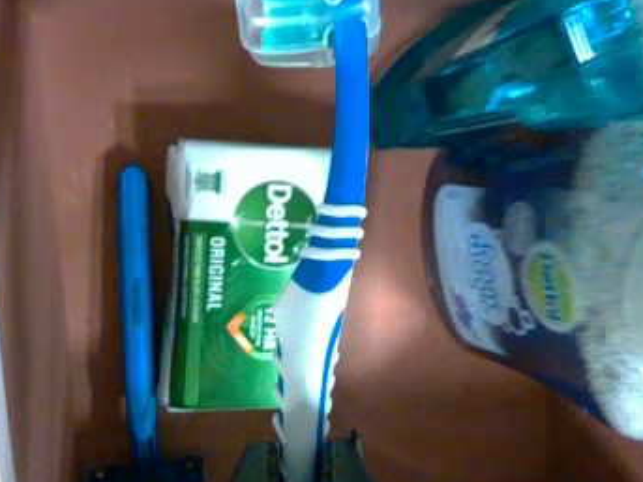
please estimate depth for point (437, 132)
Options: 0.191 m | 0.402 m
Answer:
0.191 m
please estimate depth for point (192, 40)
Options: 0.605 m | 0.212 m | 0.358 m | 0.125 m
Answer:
0.212 m
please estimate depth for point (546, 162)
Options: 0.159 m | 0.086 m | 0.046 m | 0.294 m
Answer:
0.159 m
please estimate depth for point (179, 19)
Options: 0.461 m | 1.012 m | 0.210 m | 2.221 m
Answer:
0.210 m
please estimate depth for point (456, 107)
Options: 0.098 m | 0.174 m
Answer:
0.174 m
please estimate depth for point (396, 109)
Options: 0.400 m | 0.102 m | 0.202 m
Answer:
0.202 m
